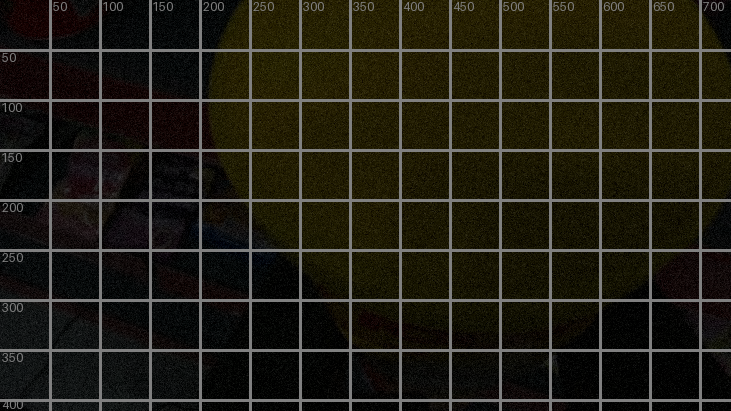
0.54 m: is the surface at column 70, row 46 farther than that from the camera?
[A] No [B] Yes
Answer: A
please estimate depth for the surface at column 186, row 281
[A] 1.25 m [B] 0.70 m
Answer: B
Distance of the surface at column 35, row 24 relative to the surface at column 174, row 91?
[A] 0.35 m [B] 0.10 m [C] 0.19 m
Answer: B
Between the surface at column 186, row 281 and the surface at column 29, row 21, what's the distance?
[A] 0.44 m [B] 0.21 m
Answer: A
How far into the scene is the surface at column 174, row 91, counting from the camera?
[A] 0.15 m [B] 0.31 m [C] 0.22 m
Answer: B
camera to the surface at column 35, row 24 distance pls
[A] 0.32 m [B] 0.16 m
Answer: A
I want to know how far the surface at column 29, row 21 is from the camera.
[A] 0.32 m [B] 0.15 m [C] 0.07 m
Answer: A
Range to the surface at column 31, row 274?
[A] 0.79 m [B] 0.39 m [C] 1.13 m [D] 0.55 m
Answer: C
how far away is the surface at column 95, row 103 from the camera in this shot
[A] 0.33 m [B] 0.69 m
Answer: A
